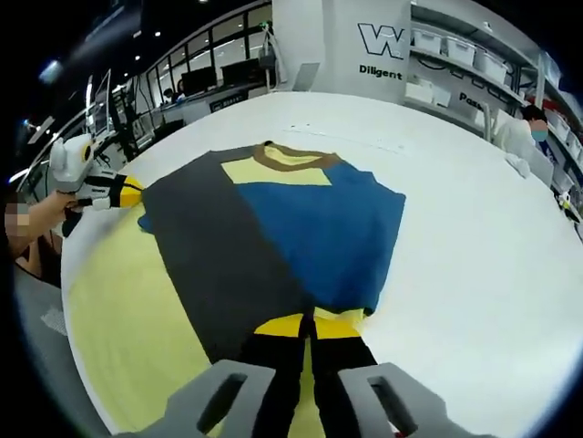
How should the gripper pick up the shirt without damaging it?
Pinch the fabric gently at an edge and lift slowly.
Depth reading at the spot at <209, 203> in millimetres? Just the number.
204
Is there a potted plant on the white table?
No, there isn't.
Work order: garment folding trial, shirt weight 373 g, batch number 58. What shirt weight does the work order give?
The work order gives a shirt weight of 373 g.
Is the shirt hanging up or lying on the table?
Lying on the table
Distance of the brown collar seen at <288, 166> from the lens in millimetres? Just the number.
248
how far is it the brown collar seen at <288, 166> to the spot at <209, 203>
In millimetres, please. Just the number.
114
